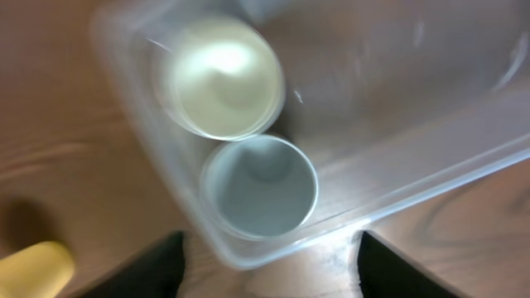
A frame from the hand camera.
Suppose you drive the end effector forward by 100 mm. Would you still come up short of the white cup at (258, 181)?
Yes.

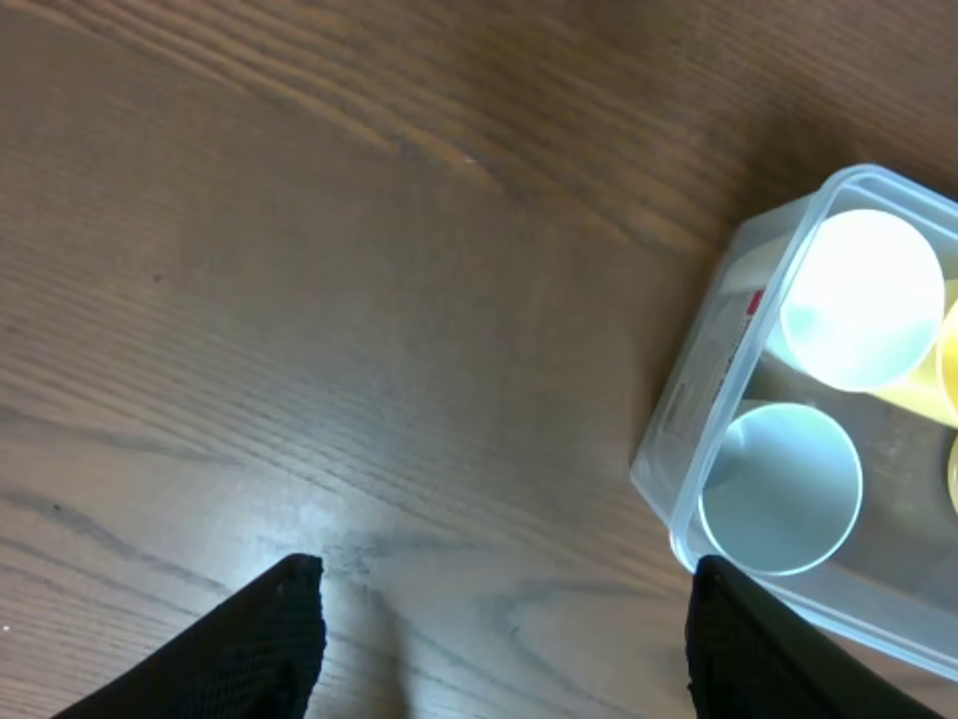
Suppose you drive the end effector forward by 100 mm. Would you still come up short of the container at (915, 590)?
Yes.

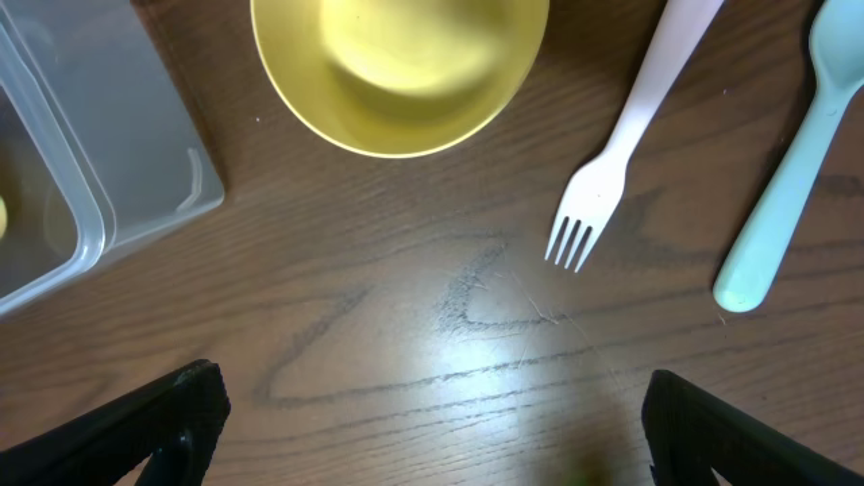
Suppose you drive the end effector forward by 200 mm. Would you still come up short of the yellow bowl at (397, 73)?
No.

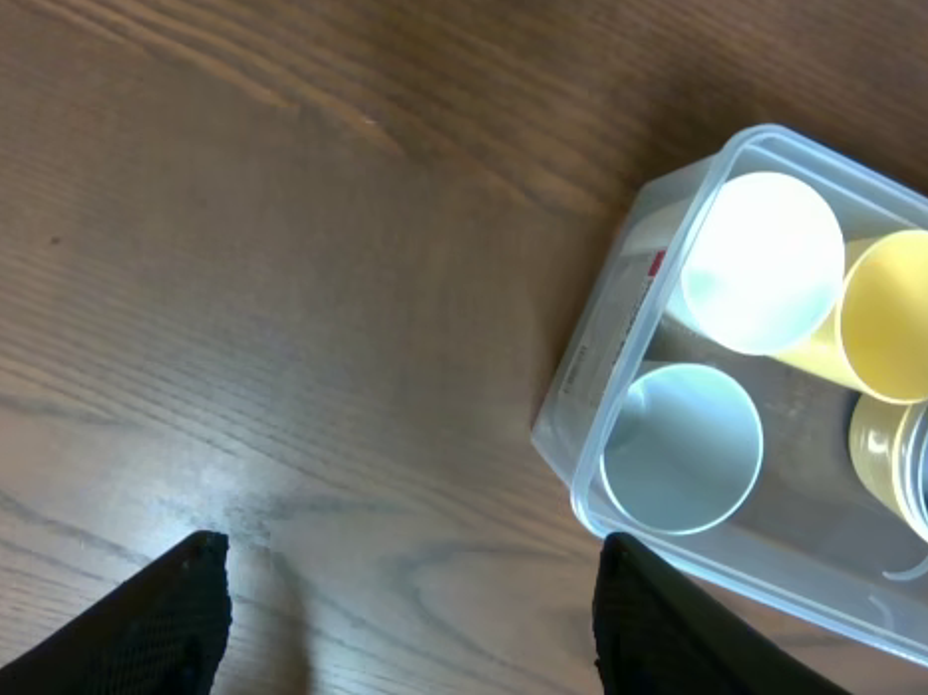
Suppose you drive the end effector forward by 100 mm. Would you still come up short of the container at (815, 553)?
Yes.

